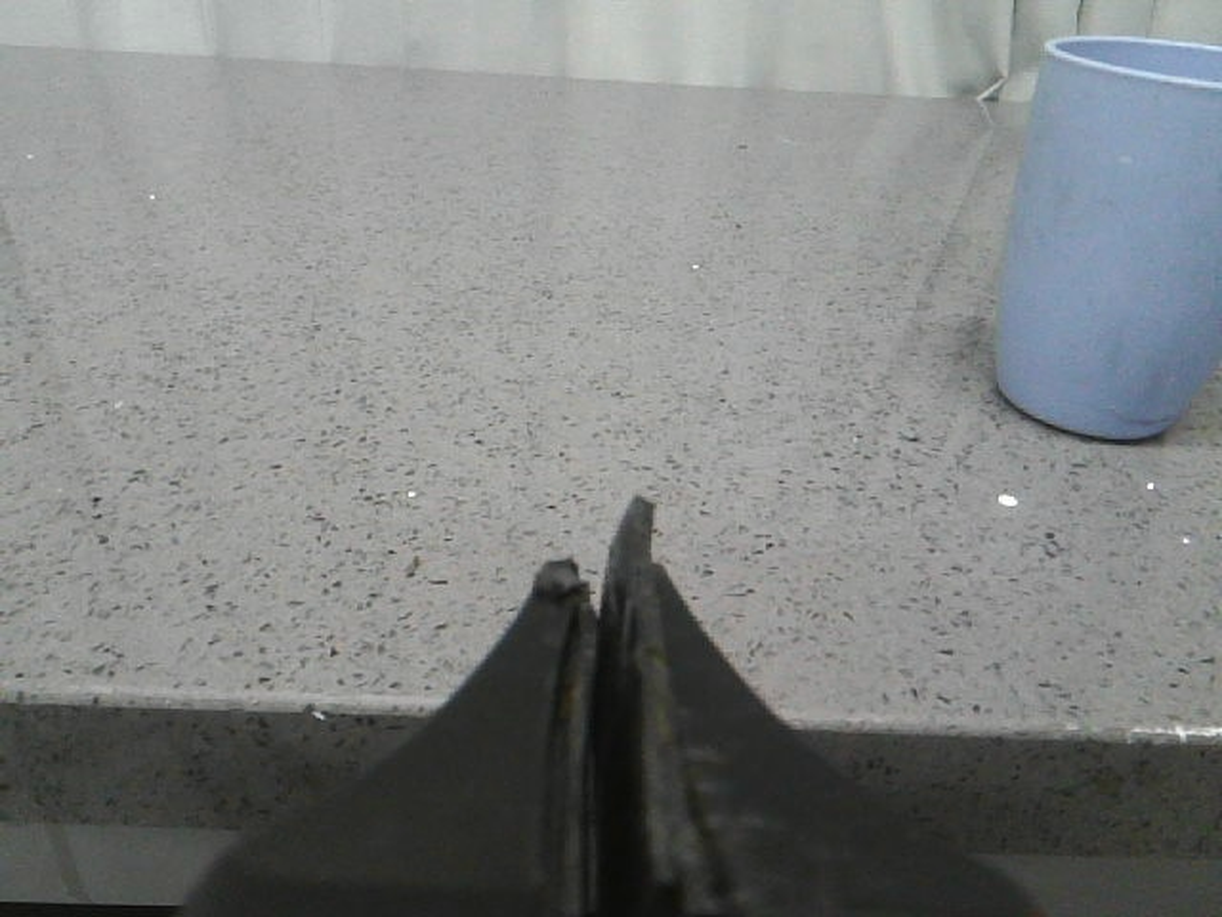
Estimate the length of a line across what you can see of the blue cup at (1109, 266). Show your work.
Physical size ~ 12.1 cm
Opposite edges: (1109, 39), (1109, 438)
Size in the image = 438 - 39 = 399 px
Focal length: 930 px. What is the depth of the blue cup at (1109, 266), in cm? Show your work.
Distance from the camera = focal length * physical size / size in the image = 930 * 12.1 / 399 = 28.2 cm
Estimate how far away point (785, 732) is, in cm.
7.7
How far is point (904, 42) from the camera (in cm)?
72.6
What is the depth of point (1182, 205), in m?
0.24
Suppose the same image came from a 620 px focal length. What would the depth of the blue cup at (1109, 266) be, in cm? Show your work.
Distance from the camera = focal length * physical size / size in the image = 620 * 12.1 / 399 = 18.8 cm
